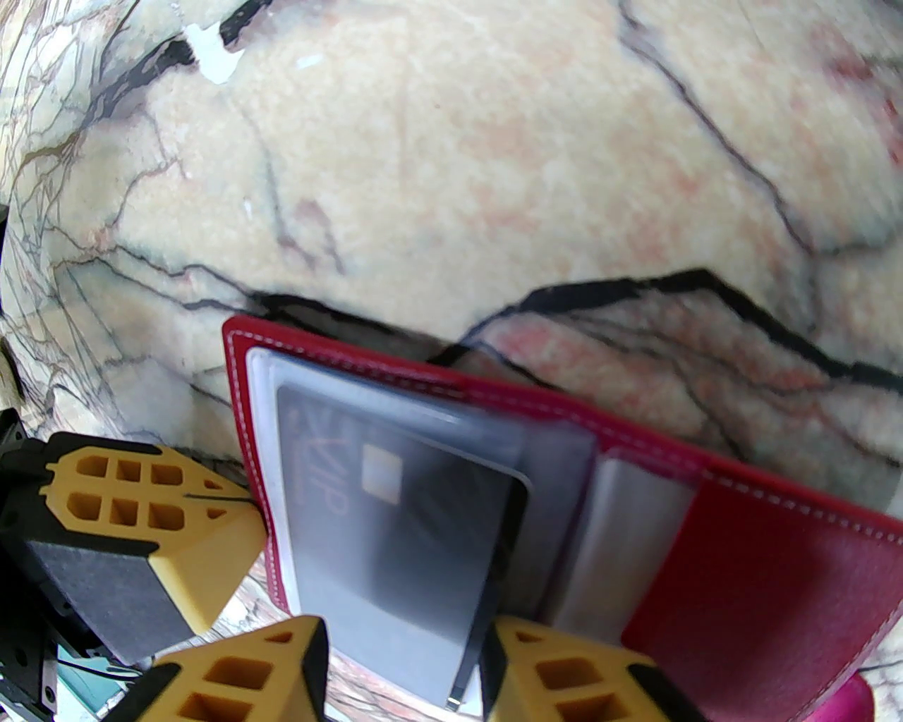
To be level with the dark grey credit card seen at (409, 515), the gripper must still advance 5 mm.
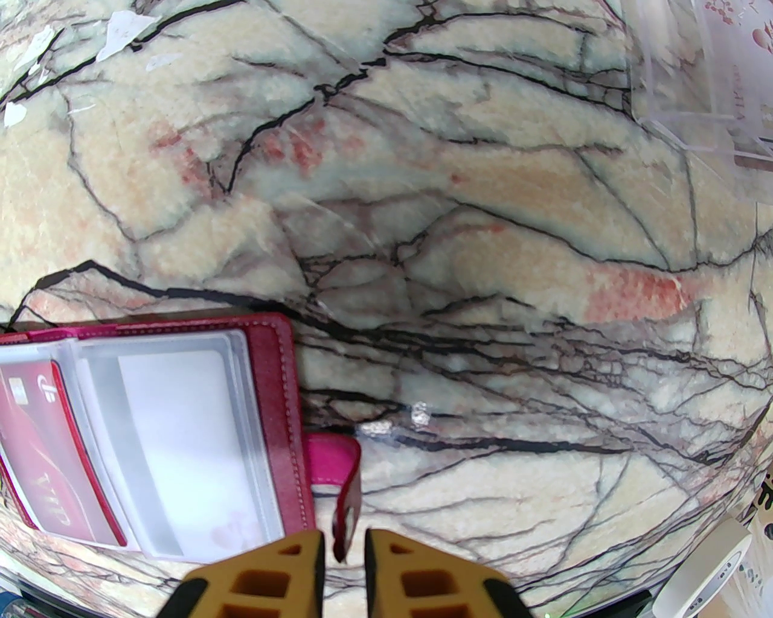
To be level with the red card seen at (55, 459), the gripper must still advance 21 mm.
